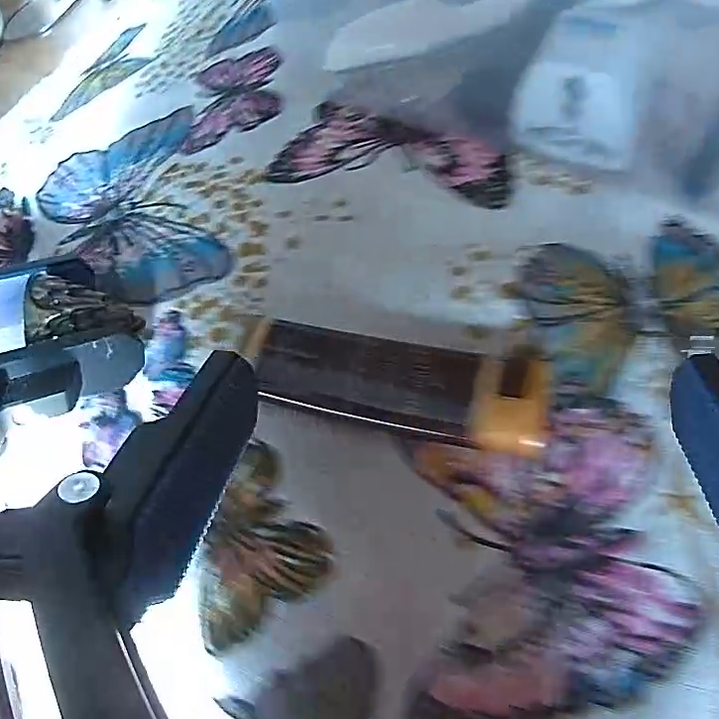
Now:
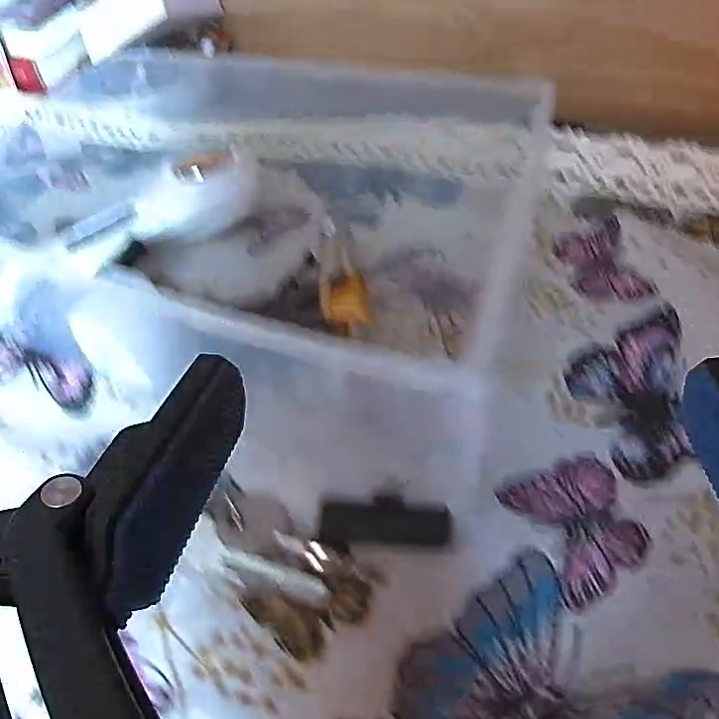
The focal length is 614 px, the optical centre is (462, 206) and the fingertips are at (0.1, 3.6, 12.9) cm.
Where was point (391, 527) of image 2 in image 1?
out of view
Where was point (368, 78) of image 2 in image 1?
out of view
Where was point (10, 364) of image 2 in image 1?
[358, 140]
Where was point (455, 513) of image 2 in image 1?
out of view
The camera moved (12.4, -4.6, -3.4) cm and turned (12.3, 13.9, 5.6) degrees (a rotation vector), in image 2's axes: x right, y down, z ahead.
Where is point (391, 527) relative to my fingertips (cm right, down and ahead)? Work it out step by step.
Same point in image 1: out of view, so can't triangulate
Depth ≈ 18.1 cm
Right of the camera ≈ -2.3 cm
Down from the camera ≈ 10.6 cm
From the fingertips = (right, down, depth) − fingertips = (-2.3, 10.6, 18.1) − (0.1, 3.6, 12.9) = (-2.4, 7.0, 5.2) cm
Would closing now pinch that exact spot? no
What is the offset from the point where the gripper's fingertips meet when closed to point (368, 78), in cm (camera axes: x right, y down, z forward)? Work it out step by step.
Same point in image 1: out of view, so can't triangulate
Depth ≈ 28.4 cm
Right of the camera ≈ -4.5 cm
Down from the camera ≈ -6.0 cm
From the fingertips = (right, down, depth) − fingertips = (-4.5, -6.0, 28.4) − (0.1, 3.6, 12.9) = (-4.6, -9.6, 15.5) cm
Would closing now pinch that exact spot? no
